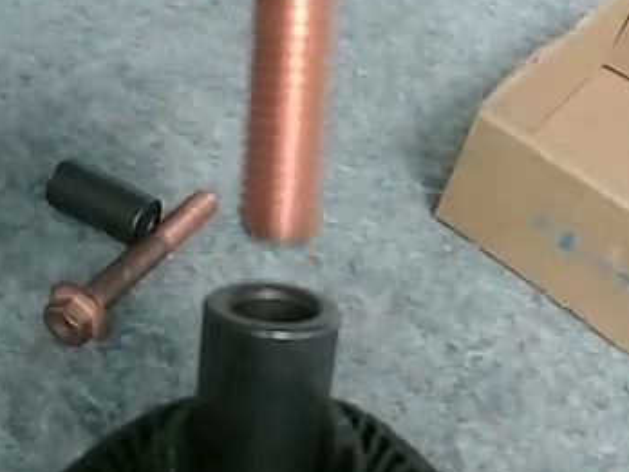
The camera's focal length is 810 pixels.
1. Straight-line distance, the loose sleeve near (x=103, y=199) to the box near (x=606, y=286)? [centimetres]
16.6
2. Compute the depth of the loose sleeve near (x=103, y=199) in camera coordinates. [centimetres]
26.1
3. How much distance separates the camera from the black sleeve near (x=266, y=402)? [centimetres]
10.8
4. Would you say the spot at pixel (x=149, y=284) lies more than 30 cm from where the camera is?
No
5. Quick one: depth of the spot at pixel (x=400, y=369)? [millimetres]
255
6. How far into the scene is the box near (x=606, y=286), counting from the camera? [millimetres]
268
